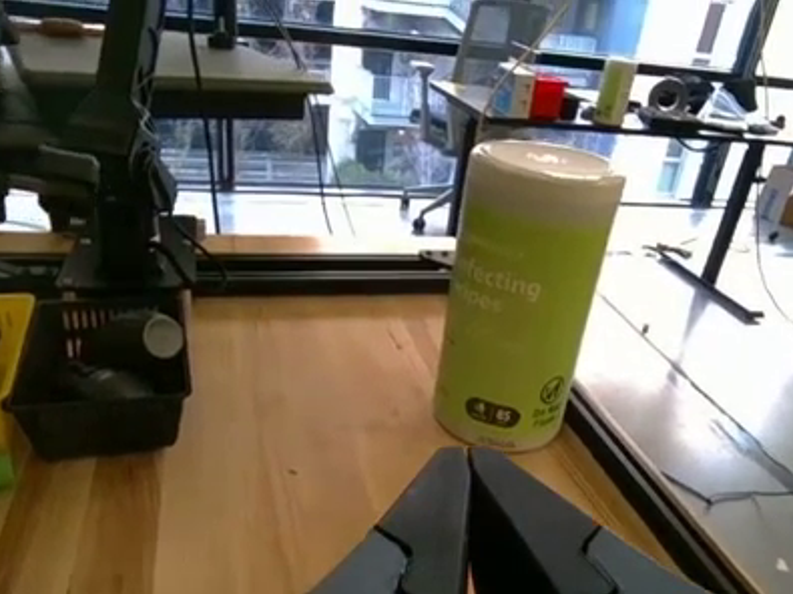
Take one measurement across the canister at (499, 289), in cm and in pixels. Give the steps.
True size ≈ 10.0 cm
Opposite edges: (450, 276), (588, 313)
Size in the image = sqrt((588 - 450)^2 + (313 - 276)^2) = 143 px
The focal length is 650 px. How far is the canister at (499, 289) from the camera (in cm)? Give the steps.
Depth = focal length * true size / size in the image = 650 * 10.0 / 143 = 45.5 cm
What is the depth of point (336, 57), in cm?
332.2
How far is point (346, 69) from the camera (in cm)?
336.5
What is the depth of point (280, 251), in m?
0.772
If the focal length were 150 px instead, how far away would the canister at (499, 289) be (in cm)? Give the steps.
Depth = focal length * true size / size in the image = 150 * 10.0 / 143 = 10.5 cm
